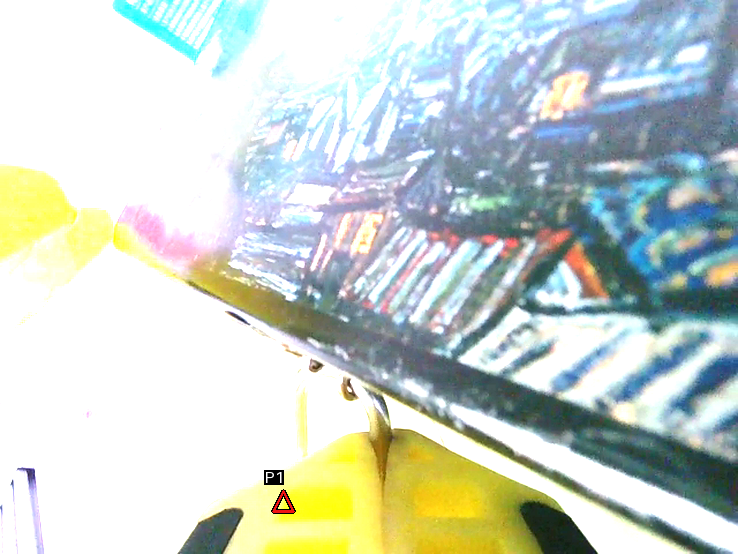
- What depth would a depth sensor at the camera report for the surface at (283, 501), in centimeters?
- 7 cm.
